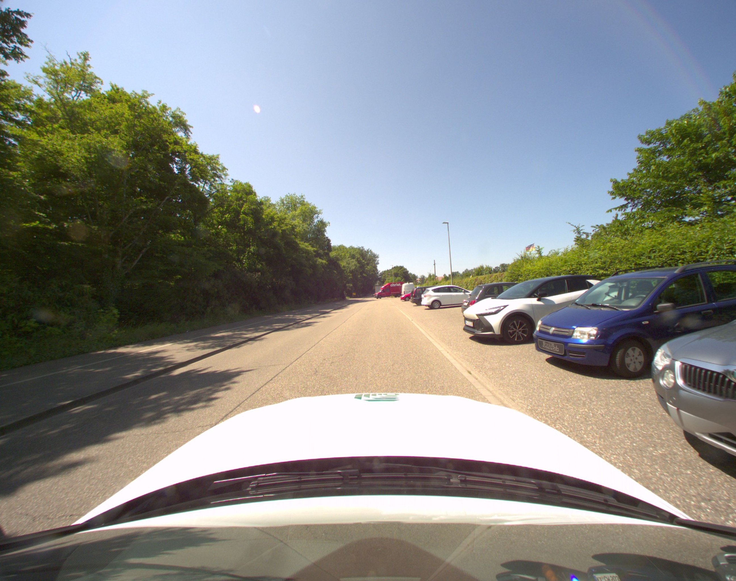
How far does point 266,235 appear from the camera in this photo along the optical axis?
91.8 ft

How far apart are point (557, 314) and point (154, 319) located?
1590cm

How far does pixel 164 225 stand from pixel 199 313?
6.30 meters

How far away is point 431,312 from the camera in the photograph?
16.4 metres

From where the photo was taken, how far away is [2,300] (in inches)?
324

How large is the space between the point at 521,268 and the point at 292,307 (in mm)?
22326

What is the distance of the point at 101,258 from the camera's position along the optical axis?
13.4 metres

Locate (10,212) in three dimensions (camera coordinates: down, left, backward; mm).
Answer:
(-2157, 10424, -7903)

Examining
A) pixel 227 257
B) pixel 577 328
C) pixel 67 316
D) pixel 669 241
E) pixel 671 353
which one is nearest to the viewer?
pixel 671 353

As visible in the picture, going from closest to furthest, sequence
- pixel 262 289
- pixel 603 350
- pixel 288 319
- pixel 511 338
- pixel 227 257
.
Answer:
pixel 603 350 → pixel 511 338 → pixel 288 319 → pixel 227 257 → pixel 262 289

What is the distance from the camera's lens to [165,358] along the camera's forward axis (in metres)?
7.60

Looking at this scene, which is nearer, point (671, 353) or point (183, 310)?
point (671, 353)

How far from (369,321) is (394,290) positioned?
160ft

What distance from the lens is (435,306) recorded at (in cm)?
1927

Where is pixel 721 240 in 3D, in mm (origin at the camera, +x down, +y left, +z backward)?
(-1153, -8368, -6619)

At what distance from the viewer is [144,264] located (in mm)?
15331

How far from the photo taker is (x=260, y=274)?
73.7 ft

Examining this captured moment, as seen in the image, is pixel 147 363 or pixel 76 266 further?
pixel 76 266

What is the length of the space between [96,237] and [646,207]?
2737 cm

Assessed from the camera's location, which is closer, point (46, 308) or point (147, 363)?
point (147, 363)

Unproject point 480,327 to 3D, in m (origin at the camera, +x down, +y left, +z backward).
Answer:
(1.01, -2.82, -7.25)

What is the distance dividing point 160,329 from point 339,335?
835 centimetres

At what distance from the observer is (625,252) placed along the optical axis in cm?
941
